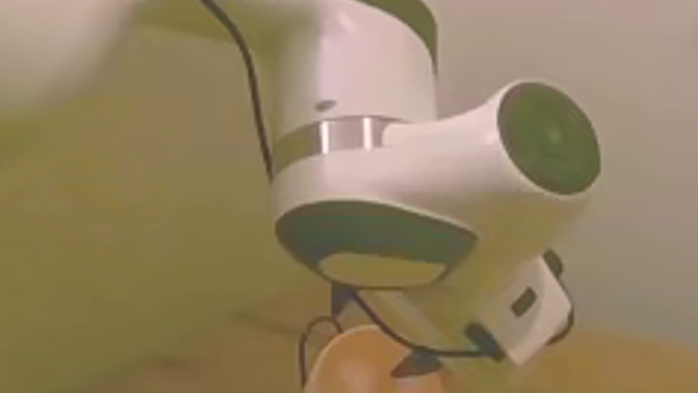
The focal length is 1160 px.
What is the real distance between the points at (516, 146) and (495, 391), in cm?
24.1
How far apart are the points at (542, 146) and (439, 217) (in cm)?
6.7
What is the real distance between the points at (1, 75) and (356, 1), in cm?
22.8
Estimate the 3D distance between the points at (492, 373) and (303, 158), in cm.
23.9
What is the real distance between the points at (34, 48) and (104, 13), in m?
0.049
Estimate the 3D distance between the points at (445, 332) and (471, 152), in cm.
21.7
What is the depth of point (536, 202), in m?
0.610
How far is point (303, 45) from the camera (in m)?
0.640
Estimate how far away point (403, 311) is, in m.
0.800
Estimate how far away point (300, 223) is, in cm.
60.2
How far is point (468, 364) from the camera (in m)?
0.785
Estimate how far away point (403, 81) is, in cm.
63.8
